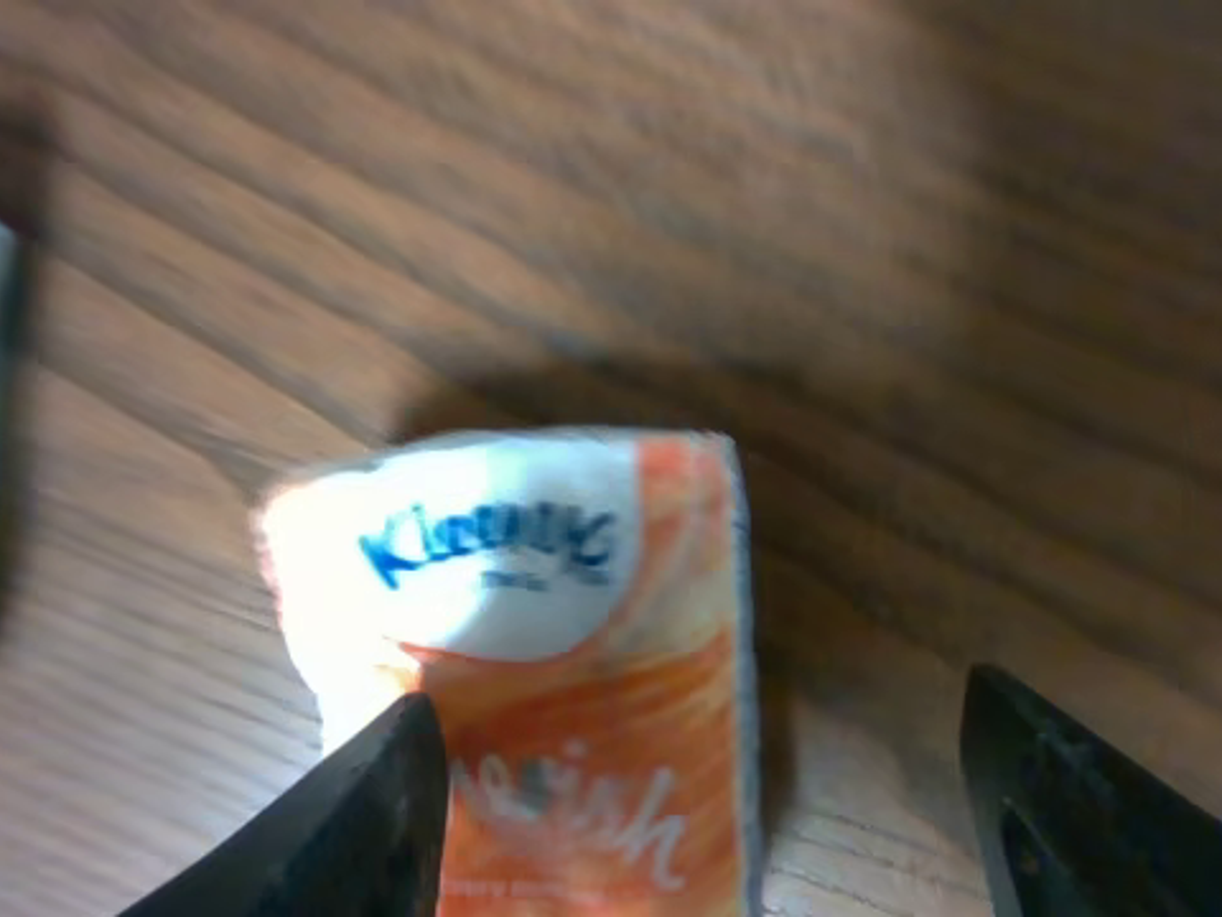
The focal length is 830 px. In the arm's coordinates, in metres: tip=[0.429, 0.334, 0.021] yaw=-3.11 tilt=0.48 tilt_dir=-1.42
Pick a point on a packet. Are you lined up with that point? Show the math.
Packet: at (505, 569)
Spot straight below the gripper: (680, 758)
Error right in the image ≈ -0.018 m
Error up in the image ≈ 0.022 m
Image right, in the arm's axes = (cos(yaw), sin(yaw)) = (cos(-3.11), sin(-3.11)) = (-1.000, -0.032)
Image up, in the arm's axes = (-sin(yaw), cos(yaw)) = (0.032, -1.000)
Move = error right × image right + error up × image up = -0.018 × (-1.000, -0.032) + 0.022 × (0.032, -1.000) = (0.019, -0.021) m
New position = tip + move = (0.429, 0.334) + (0.019, -0.021) = (0.448, 0.313) m
Length of the move = √(0.019² + (-0.021)²) = 0.028 m
Lined up (within 0.02 m)? 0.028 ≥ 0.02, so no
